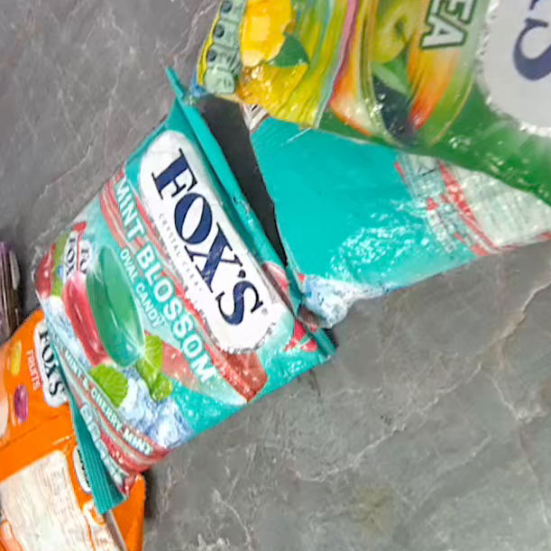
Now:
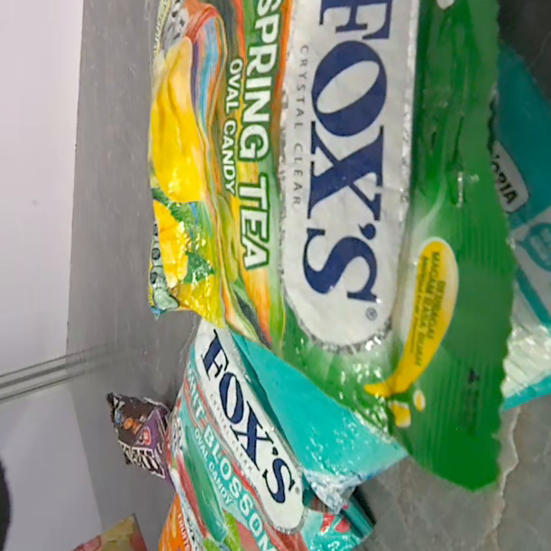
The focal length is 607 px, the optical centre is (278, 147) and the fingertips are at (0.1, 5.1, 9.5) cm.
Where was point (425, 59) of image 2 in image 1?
out of view
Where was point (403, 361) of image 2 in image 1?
out of view
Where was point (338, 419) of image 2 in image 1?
[408, 225]
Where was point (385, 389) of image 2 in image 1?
out of view
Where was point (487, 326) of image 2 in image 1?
out of view
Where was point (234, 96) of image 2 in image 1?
out of view
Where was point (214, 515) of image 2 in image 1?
[125, 339]
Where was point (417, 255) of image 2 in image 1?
out of view
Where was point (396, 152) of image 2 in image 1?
out of view
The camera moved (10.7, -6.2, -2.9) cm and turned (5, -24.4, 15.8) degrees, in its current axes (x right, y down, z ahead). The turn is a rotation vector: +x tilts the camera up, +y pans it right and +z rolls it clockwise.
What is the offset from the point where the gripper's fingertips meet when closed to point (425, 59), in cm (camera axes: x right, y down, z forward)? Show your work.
Same point in image 1: out of view, so can't triangulate
Estimated depth ≈ 13.8 cm
Right of the camera = (x − centre x) × depth ÷ focal length = (425 − 278) × 13.8 ÷ 607 = 3.3 cm
Down from the camera = (y − centre y) × depth ÷ focal length = (59 − 147) × 13.8 ÷ 607 = -2.0 cm
From the fingertips = (right, down, depth) − fingertips = (3.3, -2.0, 13.8) − (0.1, 5.1, 9.5) = (3.2, -7.1, 4.3) cm
Between the fingers? no
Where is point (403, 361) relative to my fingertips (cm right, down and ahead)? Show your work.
Same point in image 1: out of view, so can't triangulate
Estimated depth ≈ 13.6 cm
Right of the camera ≈ 2.8 cm
Down from the camera ≈ 4.5 cm
From the fingertips = (right, down, depth) − fingertips = (2.8, 4.5, 13.6) − (0.1, 5.1, 9.5) = (2.7, -0.6, 4.1) cm
Between the fingers? no
